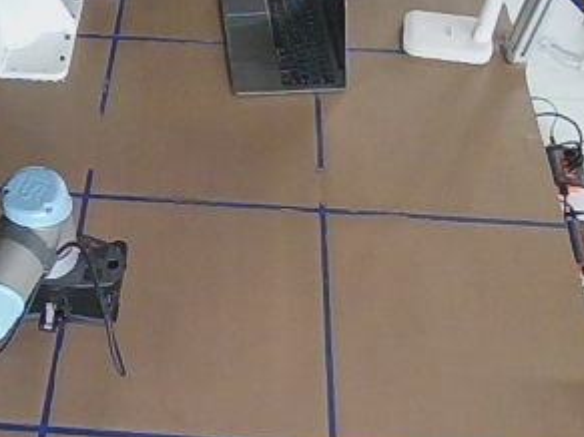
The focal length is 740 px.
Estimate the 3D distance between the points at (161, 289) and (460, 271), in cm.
47.2
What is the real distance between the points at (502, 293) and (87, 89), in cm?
80.7
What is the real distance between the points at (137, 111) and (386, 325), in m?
0.59
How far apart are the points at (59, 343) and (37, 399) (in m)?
0.09
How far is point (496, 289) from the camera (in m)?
1.15
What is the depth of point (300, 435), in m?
1.02
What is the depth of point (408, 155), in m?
1.31
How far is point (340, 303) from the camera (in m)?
1.14
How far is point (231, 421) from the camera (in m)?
1.03
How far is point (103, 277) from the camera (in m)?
0.95
